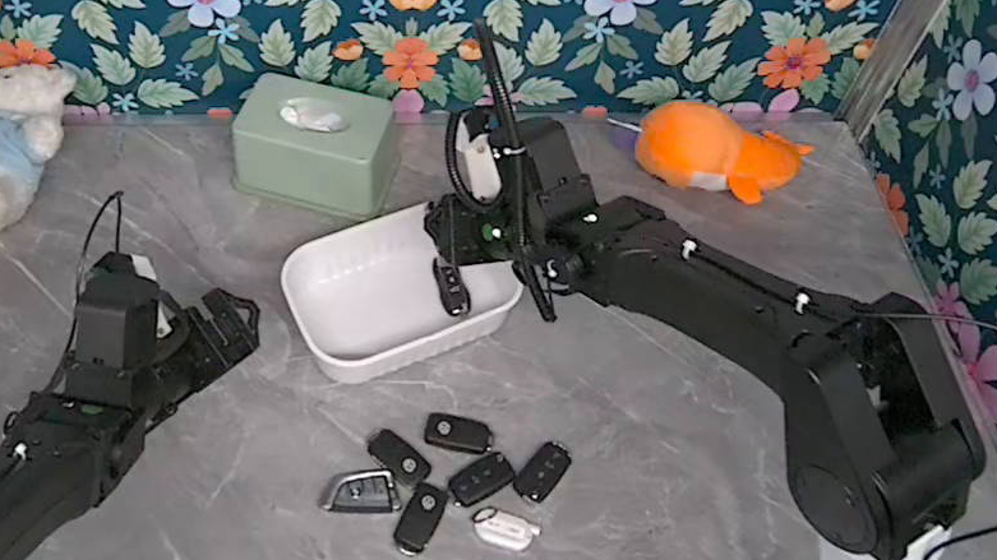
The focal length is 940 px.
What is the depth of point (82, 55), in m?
1.183
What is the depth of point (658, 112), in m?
1.121
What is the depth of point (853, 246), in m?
1.109
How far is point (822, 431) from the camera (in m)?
0.513
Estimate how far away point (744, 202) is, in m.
1.111
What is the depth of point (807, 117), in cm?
126.6
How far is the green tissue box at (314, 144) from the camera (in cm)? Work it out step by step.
Opposite edges: (232, 131), (395, 158)
Actual size ≈ 19.7 cm
Size in pixels = sqrt((395 - 232)^2 + (158 - 131)^2) = 165 px
Distance = focal length * actual size / size in pixels = 940 * 19.7 / 165 = 112.2 cm
